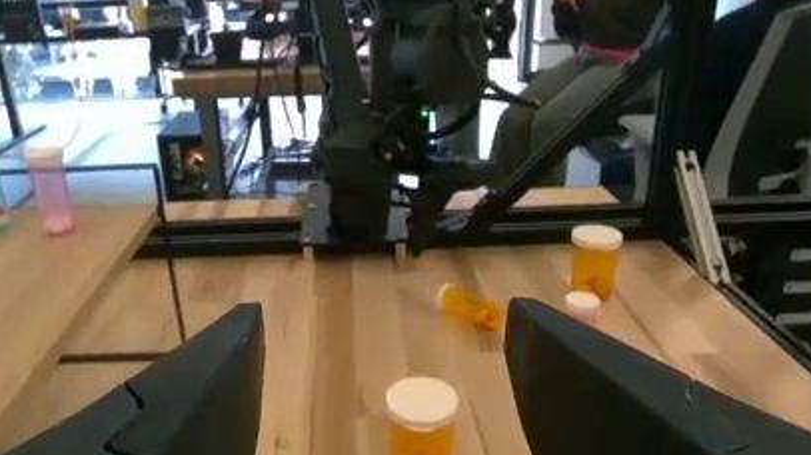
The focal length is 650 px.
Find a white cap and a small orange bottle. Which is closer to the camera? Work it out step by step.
White cap: pixel (422, 400), depth: about 41.0 cm
Small orange bottle: pixel (462, 304), depth: about 63.4 cm
Depths: 41.0 < 63.4
Answer: white cap
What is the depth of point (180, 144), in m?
2.821
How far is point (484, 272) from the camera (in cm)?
71.7
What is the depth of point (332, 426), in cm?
49.2
